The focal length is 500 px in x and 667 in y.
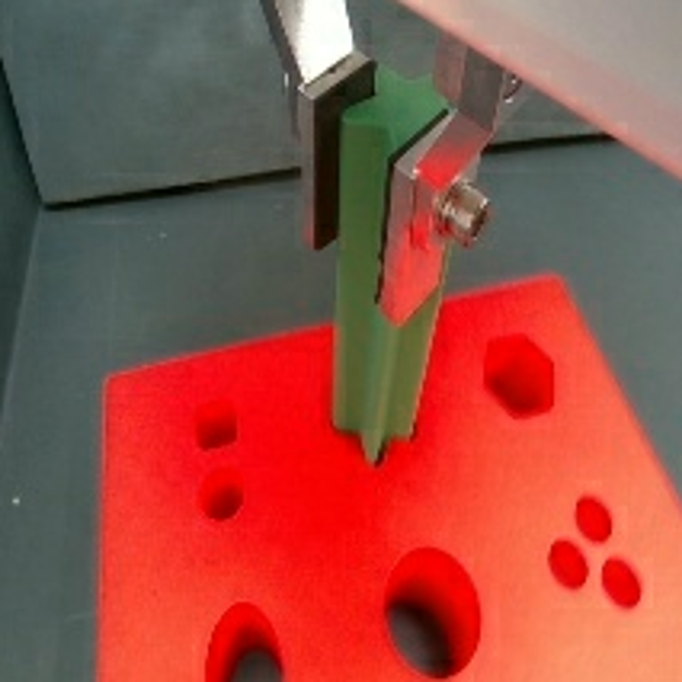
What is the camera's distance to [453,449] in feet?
0.721

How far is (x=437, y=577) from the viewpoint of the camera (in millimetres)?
209

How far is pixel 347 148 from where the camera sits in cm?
13.8

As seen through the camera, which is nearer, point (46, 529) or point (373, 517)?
point (373, 517)

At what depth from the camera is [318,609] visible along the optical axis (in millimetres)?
185

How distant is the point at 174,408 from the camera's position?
22.1 centimetres

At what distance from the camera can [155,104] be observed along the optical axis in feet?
1.162

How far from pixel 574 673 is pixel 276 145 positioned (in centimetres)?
30.8

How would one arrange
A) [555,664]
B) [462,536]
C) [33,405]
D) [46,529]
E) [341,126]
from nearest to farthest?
1. [341,126]
2. [555,664]
3. [462,536]
4. [46,529]
5. [33,405]

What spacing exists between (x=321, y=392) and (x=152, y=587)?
93 millimetres

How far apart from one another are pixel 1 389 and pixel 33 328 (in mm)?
36

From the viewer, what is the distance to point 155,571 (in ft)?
0.623

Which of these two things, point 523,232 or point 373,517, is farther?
point 523,232

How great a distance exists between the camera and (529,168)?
15.65 inches

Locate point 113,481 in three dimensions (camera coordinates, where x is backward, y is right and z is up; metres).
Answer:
(-0.206, -0.095, -0.044)

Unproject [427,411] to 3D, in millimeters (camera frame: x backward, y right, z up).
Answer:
(-228, 39, -24)

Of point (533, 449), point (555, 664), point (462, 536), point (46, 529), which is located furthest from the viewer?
point (46, 529)

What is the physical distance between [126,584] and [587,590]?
177 millimetres

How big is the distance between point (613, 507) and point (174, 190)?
12.58 inches

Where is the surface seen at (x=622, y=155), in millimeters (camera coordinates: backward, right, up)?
(-410, 229, 113)

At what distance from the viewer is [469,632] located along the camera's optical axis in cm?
19.7

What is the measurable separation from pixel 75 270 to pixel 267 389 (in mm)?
182

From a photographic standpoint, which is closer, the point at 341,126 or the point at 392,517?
the point at 341,126
